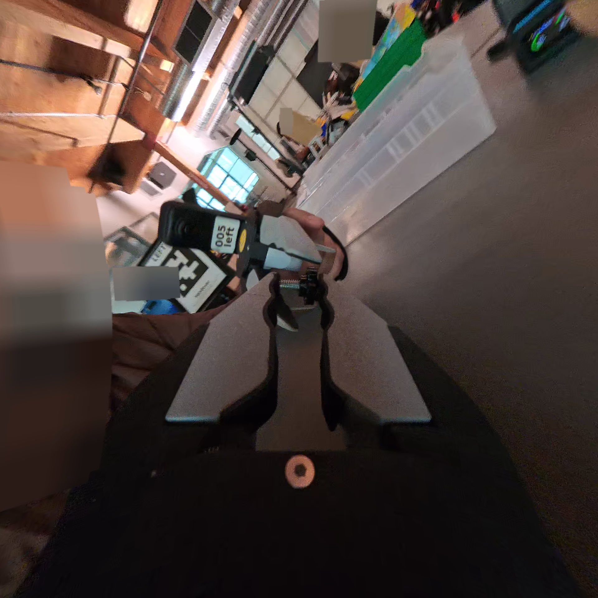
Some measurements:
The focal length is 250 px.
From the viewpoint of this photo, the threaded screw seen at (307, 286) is 14 centimeters away.
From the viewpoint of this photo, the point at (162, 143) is 463 centimeters away.
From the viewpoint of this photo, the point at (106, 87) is 360 centimeters away.
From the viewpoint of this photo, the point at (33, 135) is 294 centimeters away.
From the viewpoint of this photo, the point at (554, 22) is 26 centimeters away.
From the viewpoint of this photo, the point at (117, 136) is 394 centimeters away.
